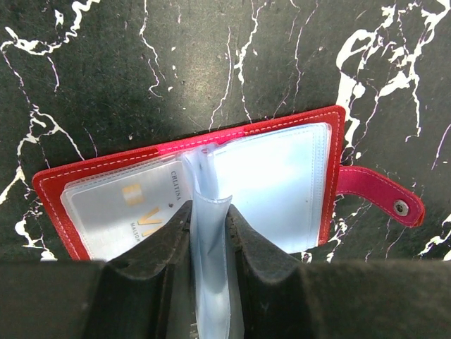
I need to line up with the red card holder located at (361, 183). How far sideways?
9 centimetres right.

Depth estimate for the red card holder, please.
19 centimetres.

